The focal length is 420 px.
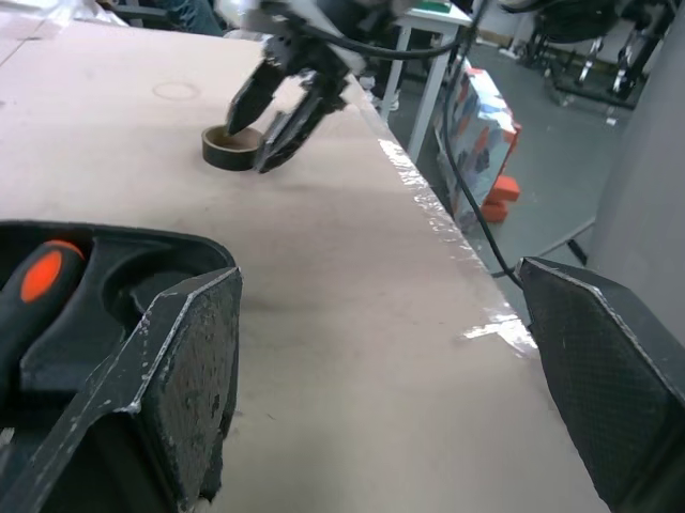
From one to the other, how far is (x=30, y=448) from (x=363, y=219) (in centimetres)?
23.4

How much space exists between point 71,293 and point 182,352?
6.58 inches

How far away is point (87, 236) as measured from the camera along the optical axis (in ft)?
0.720

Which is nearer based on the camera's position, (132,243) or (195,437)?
(195,437)

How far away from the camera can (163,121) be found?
0.376 meters

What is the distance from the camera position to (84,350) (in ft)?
0.567

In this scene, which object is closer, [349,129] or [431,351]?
[431,351]

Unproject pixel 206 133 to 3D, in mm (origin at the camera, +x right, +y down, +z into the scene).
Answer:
(-111, -100, 340)

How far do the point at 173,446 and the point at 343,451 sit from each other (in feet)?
0.433

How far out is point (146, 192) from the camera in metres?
0.295

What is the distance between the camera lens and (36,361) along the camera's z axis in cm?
16.5

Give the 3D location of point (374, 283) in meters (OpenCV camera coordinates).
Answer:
(0.019, 0.017, 0.265)

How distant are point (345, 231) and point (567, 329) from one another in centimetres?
22.9

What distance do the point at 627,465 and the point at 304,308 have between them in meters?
0.187

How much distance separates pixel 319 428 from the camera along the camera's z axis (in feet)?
0.608

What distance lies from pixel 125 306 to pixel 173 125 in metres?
0.228

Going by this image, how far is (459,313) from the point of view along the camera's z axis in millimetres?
258

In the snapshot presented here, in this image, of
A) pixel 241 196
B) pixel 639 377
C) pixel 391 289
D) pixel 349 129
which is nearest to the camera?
pixel 639 377

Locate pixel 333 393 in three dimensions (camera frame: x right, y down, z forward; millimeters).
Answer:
(-5, 65, 200)

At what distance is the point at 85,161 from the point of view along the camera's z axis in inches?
12.14

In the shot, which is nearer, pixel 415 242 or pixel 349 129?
pixel 415 242

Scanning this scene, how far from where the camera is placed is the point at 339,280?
0.262m

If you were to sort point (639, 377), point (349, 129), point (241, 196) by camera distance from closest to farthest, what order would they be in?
point (639, 377) < point (241, 196) < point (349, 129)
